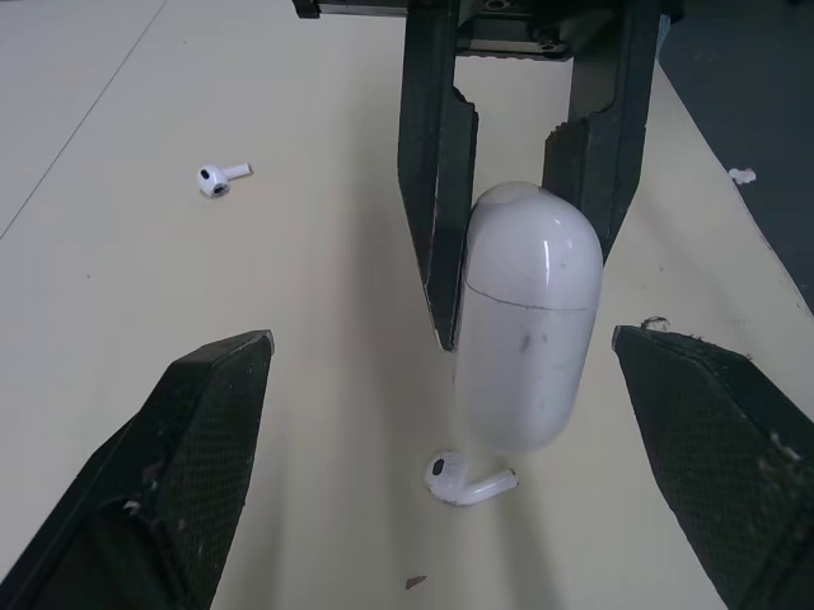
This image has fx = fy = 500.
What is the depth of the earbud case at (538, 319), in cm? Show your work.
True size ~ 2.3 cm
Opposite edges: (460, 311), (592, 326)
Apparent size = sqrt((592 - 460)**2 + (326 - 311)**2) = 133 px
Depth = focal length * true size / apparent size = 500 * 2.3 / 133 = 8.6 cm
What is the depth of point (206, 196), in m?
0.28
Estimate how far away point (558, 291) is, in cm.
8.0
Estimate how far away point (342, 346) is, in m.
0.21
